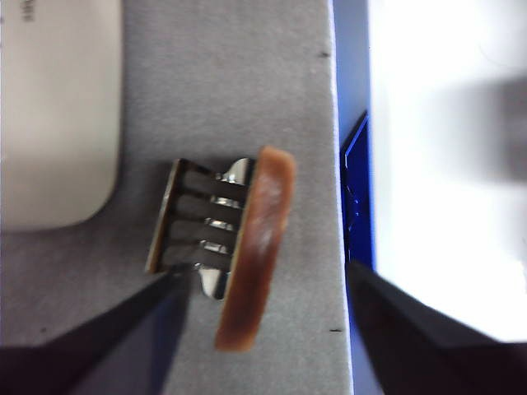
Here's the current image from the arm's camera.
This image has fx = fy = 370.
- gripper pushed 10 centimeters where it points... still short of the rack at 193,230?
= yes
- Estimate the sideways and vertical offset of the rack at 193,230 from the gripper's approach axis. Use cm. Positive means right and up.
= (-6.4, -6.4)
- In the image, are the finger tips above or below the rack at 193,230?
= below
